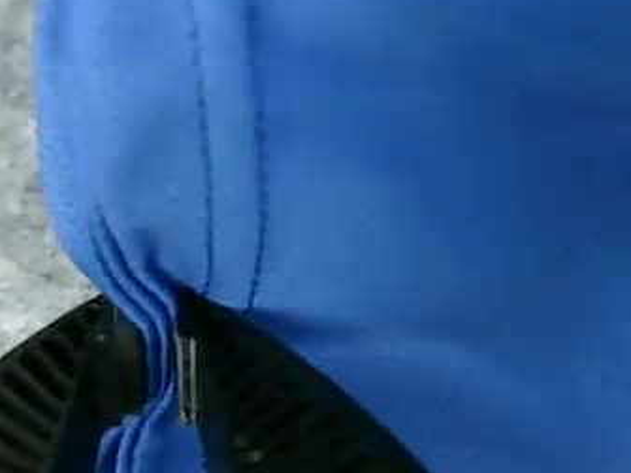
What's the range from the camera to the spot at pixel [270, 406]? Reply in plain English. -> Along the camera's viewing axis, the spot at pixel [270, 406] is 4.0 inches out.
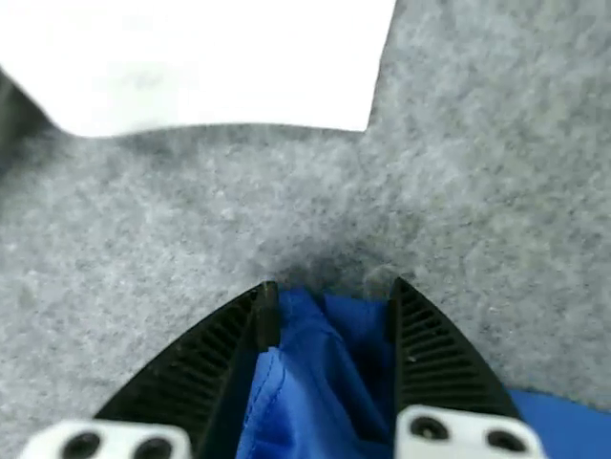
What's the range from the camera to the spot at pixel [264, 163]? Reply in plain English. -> Along the camera's viewing axis, the spot at pixel [264, 163] is 4.5 inches out.
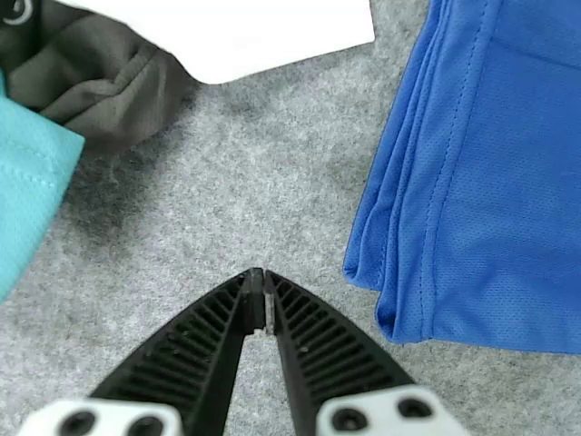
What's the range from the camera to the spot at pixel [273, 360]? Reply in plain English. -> Along the camera's viewing axis, the spot at pixel [273, 360] is 7.7 inches out.
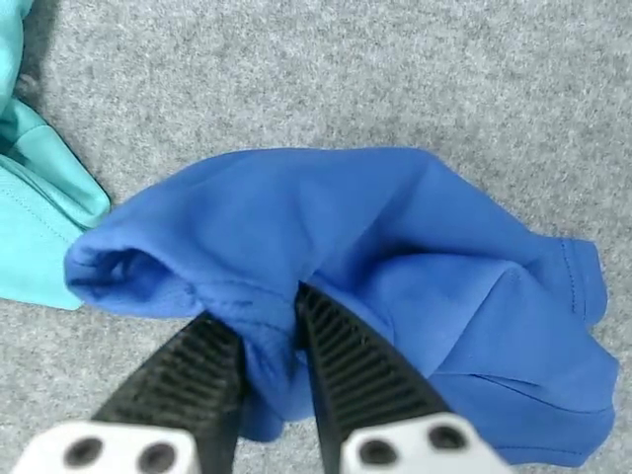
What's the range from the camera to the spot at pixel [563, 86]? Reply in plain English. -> Along the camera's viewing axis, the spot at pixel [563, 86] is 9.7 inches out.
